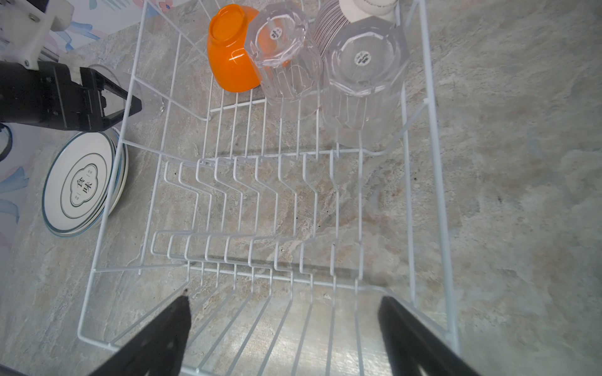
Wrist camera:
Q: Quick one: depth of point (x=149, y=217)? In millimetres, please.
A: 284 millimetres
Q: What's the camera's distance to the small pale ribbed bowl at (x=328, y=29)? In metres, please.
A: 0.241 metres
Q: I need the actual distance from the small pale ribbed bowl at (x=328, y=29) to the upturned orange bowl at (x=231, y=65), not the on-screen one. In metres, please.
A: 0.135 metres
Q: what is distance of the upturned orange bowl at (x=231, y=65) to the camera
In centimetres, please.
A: 29.2 centimetres
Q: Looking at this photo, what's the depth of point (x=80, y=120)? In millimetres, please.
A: 247 millimetres
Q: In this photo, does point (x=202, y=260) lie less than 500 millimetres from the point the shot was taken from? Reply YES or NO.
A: YES
